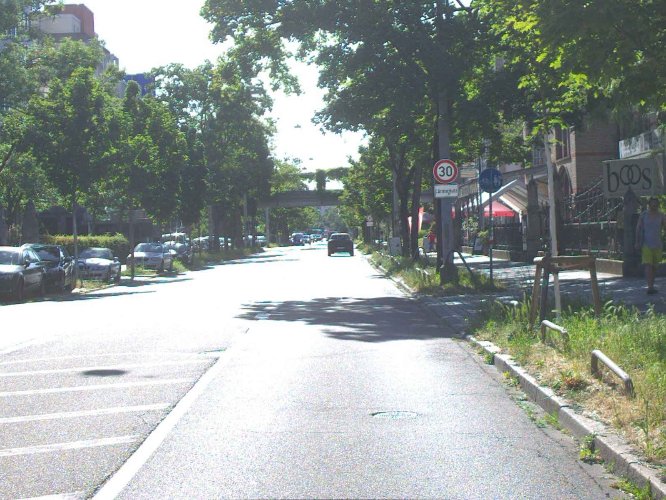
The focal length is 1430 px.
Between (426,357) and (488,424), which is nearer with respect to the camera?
(488,424)

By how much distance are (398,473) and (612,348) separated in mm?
4363

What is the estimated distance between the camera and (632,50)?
10796 mm

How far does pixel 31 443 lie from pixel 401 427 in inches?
107

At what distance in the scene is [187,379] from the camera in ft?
45.5

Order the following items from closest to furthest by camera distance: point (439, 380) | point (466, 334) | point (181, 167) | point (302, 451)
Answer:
point (302, 451) → point (439, 380) → point (466, 334) → point (181, 167)

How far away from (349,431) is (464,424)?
1031mm

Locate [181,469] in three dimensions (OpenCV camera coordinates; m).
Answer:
(-0.93, 1.33, 8.72)

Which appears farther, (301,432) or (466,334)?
(466,334)

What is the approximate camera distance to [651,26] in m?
10.6

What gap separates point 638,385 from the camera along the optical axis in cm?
1069

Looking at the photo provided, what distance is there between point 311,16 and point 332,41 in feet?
25.4

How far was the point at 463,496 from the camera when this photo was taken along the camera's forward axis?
26.2 feet

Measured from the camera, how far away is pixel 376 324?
855 inches

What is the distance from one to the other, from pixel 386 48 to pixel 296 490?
25.9 meters

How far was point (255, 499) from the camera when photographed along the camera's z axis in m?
7.78

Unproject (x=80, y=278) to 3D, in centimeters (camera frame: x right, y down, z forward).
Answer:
(-823, 94, 4655)

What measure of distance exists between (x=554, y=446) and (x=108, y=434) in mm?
3157

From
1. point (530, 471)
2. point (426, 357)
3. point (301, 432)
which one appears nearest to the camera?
point (530, 471)

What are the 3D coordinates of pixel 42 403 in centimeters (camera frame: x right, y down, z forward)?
(-245, 128, 1204)

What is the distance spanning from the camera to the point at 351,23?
4201 cm

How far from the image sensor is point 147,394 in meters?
12.6
